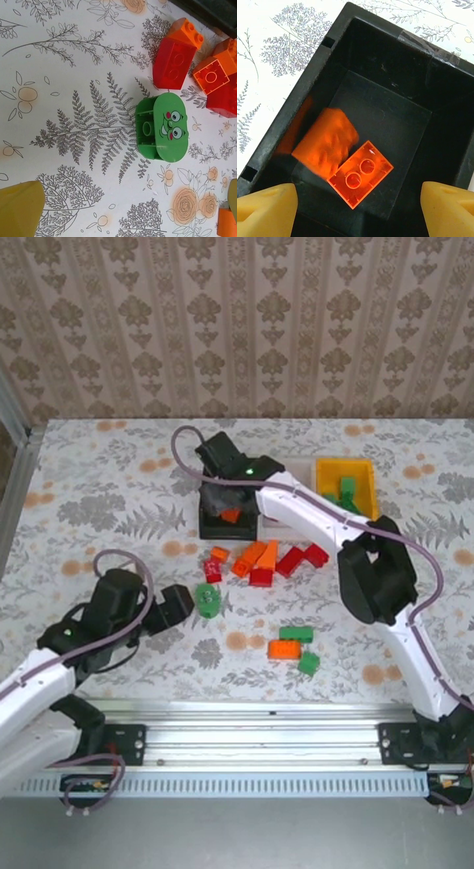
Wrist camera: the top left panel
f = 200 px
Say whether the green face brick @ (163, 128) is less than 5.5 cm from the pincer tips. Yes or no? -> No
